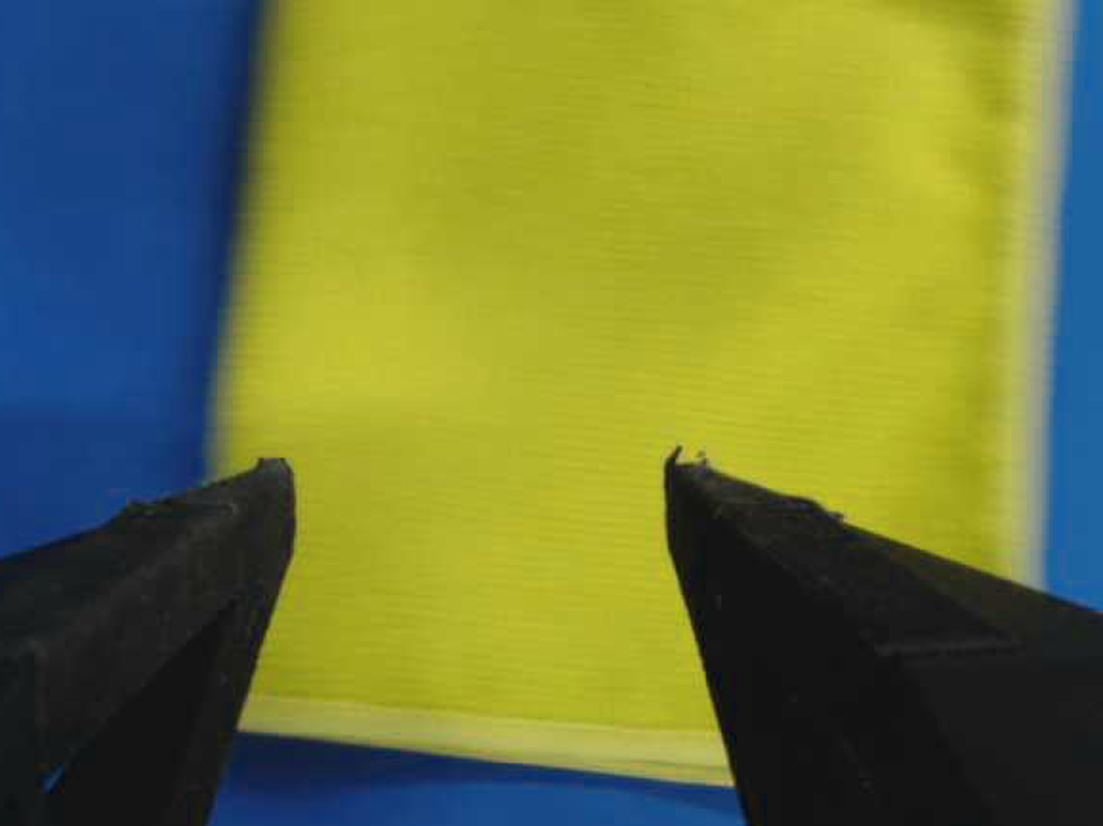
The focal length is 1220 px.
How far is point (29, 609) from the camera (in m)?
0.100
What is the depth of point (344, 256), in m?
0.232
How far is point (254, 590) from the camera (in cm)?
14.6
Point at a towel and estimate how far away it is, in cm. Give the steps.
Pixel: (645, 287)
Endpoints: (219, 373), (1041, 397)
Size in pixels = sqrt((1041 - 219)^2 + (397 - 373)^2) = 822 px
Physical size: about 15.5 cm
Distance = focal length * physical size / size in pixels = 1220 * 15.5 / 822 = 23.0 cm
